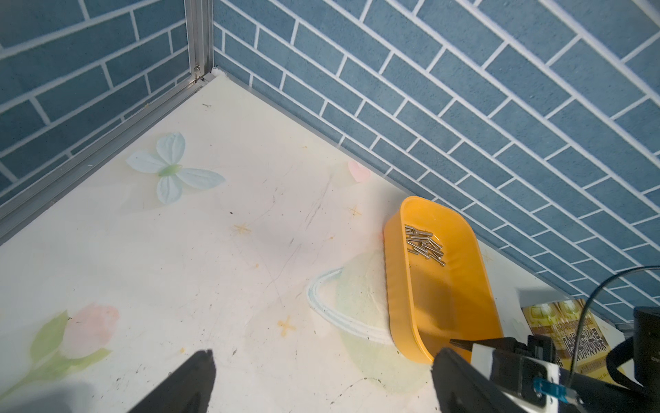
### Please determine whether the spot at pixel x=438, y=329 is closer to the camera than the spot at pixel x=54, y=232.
no

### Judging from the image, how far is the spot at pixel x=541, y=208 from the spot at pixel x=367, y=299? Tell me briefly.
That's roughly 41 cm.

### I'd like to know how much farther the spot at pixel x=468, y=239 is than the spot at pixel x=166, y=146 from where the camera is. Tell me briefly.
The spot at pixel x=468, y=239 is 8 cm farther back.

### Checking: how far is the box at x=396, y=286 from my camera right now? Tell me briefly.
About 34 cm.

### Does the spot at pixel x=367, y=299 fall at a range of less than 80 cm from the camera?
yes

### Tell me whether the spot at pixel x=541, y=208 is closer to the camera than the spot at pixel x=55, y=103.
no

